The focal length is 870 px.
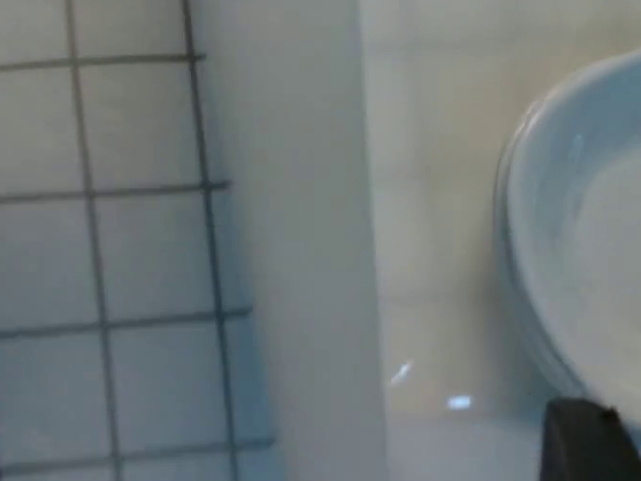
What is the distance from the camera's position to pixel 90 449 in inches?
10.95

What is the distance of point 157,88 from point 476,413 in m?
0.15

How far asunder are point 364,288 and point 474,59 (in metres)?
0.09

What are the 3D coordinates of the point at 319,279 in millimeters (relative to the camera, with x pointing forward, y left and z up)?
(286, 0, -13)

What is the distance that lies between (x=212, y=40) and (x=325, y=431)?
0.13m

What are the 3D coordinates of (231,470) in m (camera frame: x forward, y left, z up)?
(0.281, 0.028, -0.074)

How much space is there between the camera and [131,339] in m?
0.28

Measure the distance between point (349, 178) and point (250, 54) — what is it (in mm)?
52

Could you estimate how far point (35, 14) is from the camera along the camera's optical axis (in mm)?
280

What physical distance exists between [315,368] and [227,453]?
0.04 meters

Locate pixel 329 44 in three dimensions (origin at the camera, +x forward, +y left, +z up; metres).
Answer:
(0.289, -0.003, 0.065)

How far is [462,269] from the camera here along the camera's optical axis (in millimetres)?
290

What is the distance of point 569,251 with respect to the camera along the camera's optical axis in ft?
0.86

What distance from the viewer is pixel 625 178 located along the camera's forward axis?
10.69 inches

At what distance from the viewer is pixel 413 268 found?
11.34 inches

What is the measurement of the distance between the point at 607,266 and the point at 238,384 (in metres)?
0.12

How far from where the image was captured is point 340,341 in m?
0.29

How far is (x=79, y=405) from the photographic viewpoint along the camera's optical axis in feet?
0.91
